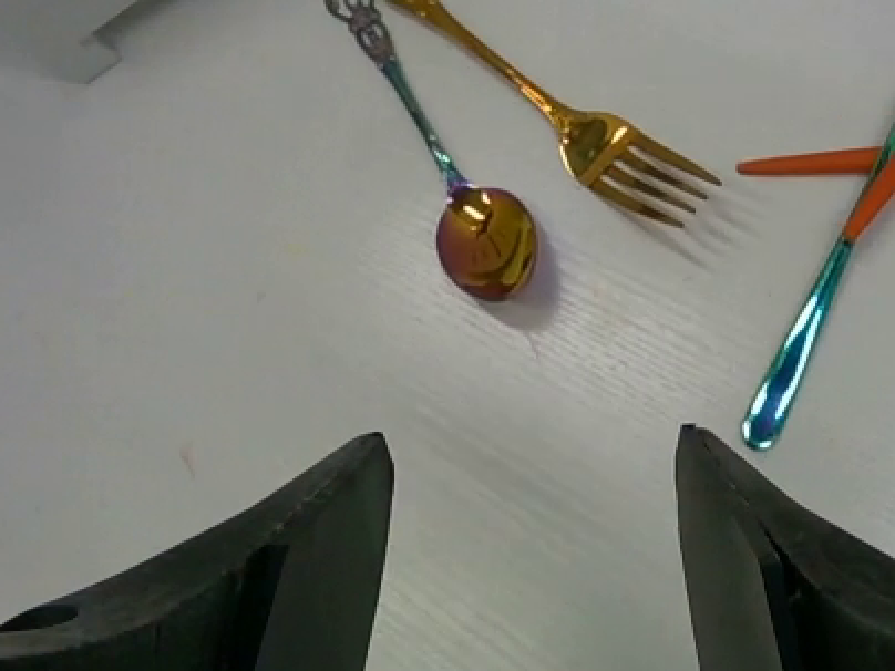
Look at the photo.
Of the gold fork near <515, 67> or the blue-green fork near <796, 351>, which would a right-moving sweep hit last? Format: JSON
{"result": "the blue-green fork"}
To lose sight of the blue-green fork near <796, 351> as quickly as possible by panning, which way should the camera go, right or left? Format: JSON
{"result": "left"}
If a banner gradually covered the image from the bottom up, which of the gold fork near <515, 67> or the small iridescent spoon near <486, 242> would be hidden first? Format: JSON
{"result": "the small iridescent spoon"}
